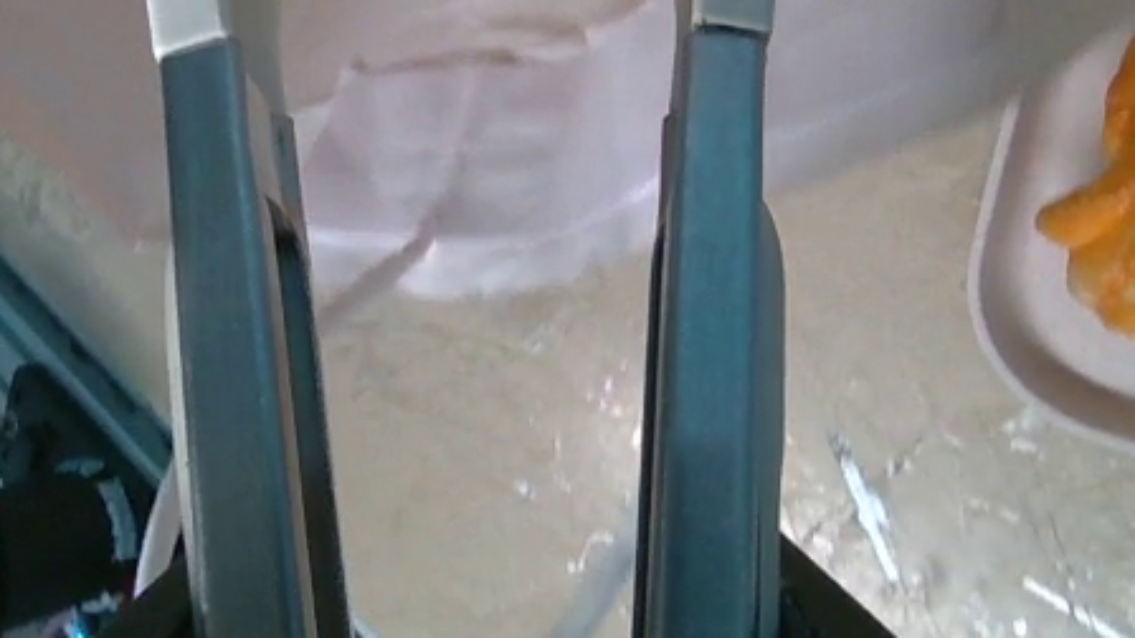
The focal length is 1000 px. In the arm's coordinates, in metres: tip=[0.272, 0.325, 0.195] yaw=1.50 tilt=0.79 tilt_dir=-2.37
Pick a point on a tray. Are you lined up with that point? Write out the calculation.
Tray: at (1037, 348)
Where the gripper would land if lowered vertically: (492, 567)
Gap right in the picture: about 0.019 m
Gap up in the picture: about 0.005 m
Picture right, in the arm's axes = (cos(yaw), sin(yaw)) = (cos(1.50), sin(1.50)) = (0.071, 0.997)
Picture up, in the arm's axes = (-sin(yaw), cos(yaw)) = (-0.997, 0.071)
Move = gap right * picture right + gap up * picture up = 0.019 * (0.071, 0.997) + 0.005 * (-0.997, 0.071) = (-0.004, 0.019) m
Goal = tip + move = (0.272, 0.325) + (-0.004, 0.019) = (0.268, 0.344) m
Distance to move = sqrt((-0.004)^2 + 0.019^2) = 0.019 m
Lined up (within 0.02 m)? 0.019 < 0.02, so yes
